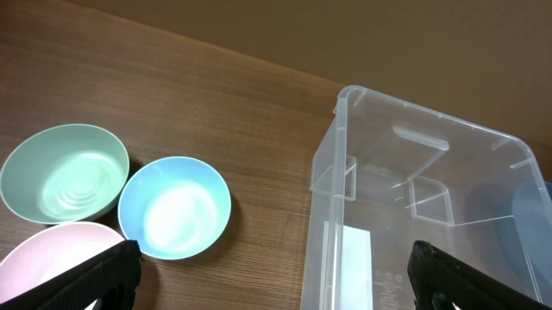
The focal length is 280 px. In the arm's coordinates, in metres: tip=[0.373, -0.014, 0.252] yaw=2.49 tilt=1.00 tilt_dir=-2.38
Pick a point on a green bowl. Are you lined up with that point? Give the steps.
Green bowl: at (64, 173)
Going straight down, the gripper lands at: (220, 299)
Gap right in the image: about -0.206 m
Gap up in the image: about 0.133 m
Image right, in the arm's axes = (cos(yaw), sin(yaw)) = (cos(2.49), sin(2.49)) = (-0.795, 0.606)
Image up, in the arm's axes = (-sin(yaw), cos(yaw)) = (-0.606, -0.795)
Move = gap right * image right + gap up * image up = -0.206 * (-0.795, 0.606) + 0.133 * (-0.606, -0.795) = (0.083, -0.231) m
Goal = tip + move = (0.373, -0.014) + (0.083, -0.231) = (0.456, -0.245) m
Length of the move = sqrt(0.083^2 + (-0.231)^2) = 0.245 m
Lined up (within 0.02 m)? 0.245 >= 0.02, so no
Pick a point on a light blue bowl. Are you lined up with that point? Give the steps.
Light blue bowl: at (175, 201)
Going straight down, the gripper lands at: (220, 299)
Gap right in the image: about -0.069 m
Gap up in the image: about 0.110 m
Image right, in the arm's axes = (cos(yaw), sin(yaw)) = (cos(2.49), sin(2.49)) = (-0.795, 0.606)
Image up, in the arm's axes = (-sin(yaw), cos(yaw)) = (-0.606, -0.795)
Move = gap right * image right + gap up * image up = -0.069 * (-0.795, 0.606) + 0.110 * (-0.606, -0.795) = (-0.012, -0.129) m
Goal = tip + move = (0.373, -0.014) + (-0.012, -0.129) = (0.361, -0.143) m
Length of the move = sqrt((-0.012)^2 + (-0.129)^2) = 0.130 m
Lined up (within 0.02 m)? 0.130 >= 0.02, so no
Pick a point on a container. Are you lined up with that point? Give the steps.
Container: at (426, 177)
Going straight down, the gripper lands at: (220, 299)
Gap right in the image: about 0.316 m
Gap up in the image: about 0.184 m
Image right, in the arm's axes = (cos(yaw), sin(yaw)) = (cos(2.49), sin(2.49)) = (-0.795, 0.606)
Image up, in the arm's axes = (-sin(yaw), cos(yaw)) = (-0.606, -0.795)
Move = gap right * image right + gap up * image up = 0.316 * (-0.795, 0.606) + 0.184 * (-0.606, -0.795) = (-0.363, 0.045) m
Goal = tip + move = (0.373, -0.014) + (-0.363, 0.045) = (0.010, 0.031) m
Length of the move = sqrt((-0.363)^2 + 0.045^2) = 0.366 m
Lined up (within 0.02 m)? 0.366 >= 0.02, so no
